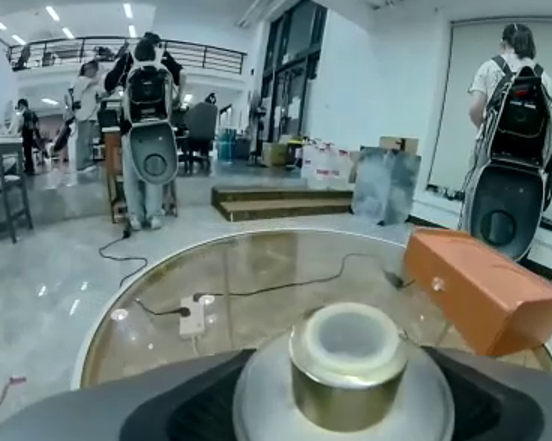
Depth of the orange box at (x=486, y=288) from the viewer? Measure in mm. 182mm.
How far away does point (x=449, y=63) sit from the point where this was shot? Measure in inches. 75.2in.
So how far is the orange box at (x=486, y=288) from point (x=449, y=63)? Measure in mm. 3159mm.
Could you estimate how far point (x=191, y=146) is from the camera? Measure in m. 2.957m.
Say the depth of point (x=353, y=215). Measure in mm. 2577mm.
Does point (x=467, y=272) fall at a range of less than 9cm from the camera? No.
